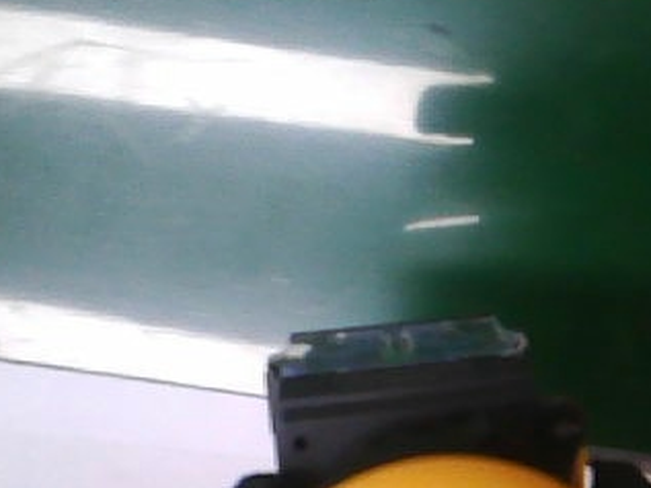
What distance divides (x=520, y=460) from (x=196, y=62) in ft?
0.479

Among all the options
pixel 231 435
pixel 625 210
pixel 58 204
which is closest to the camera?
pixel 625 210

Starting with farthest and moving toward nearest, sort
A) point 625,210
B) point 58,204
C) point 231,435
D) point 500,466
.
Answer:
point 231,435 > point 58,204 > point 625,210 > point 500,466

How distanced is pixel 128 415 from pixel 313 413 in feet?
0.737

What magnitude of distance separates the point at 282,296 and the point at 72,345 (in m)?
0.051

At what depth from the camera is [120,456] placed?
32.0 centimetres

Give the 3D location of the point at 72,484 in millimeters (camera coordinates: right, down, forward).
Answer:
(-78, 75, 324)

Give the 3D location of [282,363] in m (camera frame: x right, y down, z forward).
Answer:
(-0.005, 0.013, 0.111)

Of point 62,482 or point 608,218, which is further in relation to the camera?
point 62,482

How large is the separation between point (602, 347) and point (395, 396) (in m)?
0.128

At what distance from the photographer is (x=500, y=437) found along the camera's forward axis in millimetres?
105

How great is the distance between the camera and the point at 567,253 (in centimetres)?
21.9

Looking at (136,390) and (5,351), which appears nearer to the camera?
(5,351)

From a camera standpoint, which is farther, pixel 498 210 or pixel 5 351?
pixel 5 351

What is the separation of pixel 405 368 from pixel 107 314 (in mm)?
144

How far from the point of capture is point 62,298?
240 millimetres

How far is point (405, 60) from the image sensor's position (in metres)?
0.220

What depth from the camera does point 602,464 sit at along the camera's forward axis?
111mm

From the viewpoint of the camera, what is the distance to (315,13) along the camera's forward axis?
0.727 feet

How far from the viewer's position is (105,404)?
31.9cm

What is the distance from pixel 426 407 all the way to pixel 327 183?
12.6 cm

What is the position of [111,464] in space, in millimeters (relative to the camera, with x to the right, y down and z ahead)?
(-66, 69, 321)

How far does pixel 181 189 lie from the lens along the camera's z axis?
0.232m
